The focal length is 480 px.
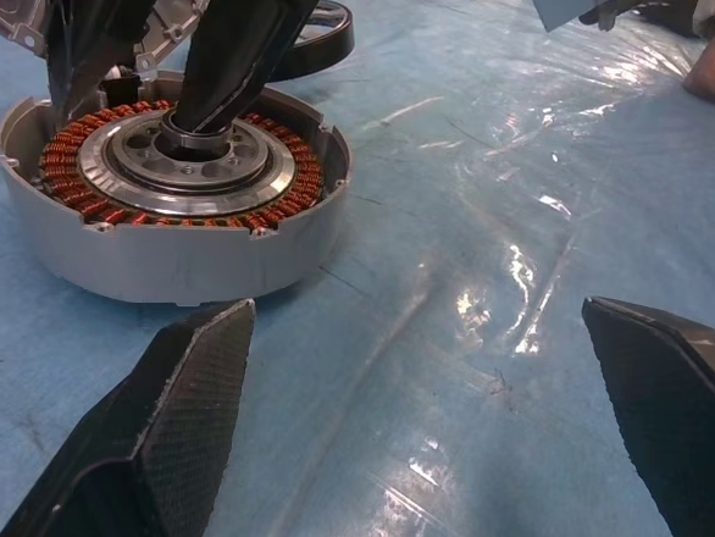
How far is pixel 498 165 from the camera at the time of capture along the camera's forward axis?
0.775 ft

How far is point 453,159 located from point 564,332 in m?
0.11

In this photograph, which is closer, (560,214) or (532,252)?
(532,252)

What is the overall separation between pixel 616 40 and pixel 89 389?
0.57m

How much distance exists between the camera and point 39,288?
131 mm

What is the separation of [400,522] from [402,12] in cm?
40.6

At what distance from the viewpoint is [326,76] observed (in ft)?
0.90

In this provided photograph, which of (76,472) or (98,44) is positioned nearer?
(76,472)

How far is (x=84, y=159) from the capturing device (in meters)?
0.13

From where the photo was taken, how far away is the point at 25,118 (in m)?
0.13

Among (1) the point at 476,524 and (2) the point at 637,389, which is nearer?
(2) the point at 637,389

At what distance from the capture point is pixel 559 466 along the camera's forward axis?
0.403 ft

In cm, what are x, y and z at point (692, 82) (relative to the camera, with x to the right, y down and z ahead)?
(28.7, -16.0, 40.1)

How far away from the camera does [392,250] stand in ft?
0.56

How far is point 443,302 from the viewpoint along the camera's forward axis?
15.8cm

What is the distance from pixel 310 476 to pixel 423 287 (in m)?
0.07

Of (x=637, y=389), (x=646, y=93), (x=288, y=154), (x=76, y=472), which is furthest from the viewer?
(x=646, y=93)

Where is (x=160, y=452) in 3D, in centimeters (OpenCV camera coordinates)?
(-2.5, 2.3, 6.1)

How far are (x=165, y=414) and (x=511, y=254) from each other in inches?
5.95

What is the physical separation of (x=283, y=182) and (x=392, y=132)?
0.11 meters

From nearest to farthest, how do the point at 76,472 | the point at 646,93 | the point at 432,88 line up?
the point at 76,472 → the point at 432,88 → the point at 646,93

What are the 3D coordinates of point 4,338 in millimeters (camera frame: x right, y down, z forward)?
(-86, 17, 117)

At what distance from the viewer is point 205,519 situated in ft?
0.25
